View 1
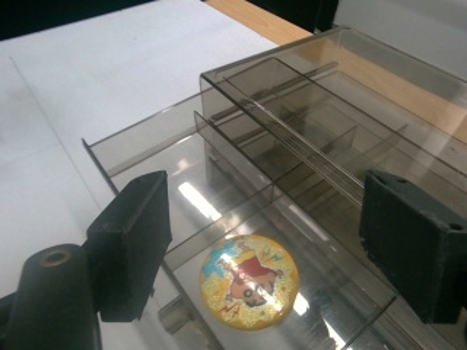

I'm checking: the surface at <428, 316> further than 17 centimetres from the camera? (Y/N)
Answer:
N.
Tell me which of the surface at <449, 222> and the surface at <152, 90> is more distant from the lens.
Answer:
The surface at <152, 90>.
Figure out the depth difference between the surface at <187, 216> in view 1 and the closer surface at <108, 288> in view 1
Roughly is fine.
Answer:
18 centimetres.
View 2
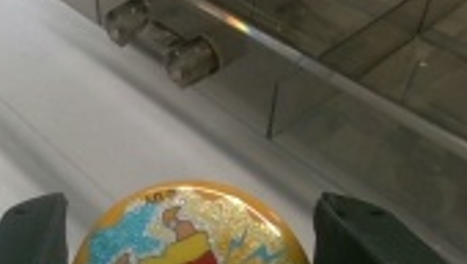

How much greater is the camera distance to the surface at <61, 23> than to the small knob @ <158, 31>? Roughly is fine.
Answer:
15 centimetres.
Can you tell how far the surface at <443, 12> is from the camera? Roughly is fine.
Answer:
20 centimetres.
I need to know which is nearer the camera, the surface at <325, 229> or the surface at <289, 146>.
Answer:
The surface at <325, 229>.
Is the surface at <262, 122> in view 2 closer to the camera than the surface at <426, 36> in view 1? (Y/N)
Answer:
Y.
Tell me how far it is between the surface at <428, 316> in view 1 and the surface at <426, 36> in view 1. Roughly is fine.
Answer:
177 centimetres.
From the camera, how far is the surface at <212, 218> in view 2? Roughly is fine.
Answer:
9 centimetres.
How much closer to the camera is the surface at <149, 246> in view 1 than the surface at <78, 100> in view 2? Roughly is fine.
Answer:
19 centimetres.
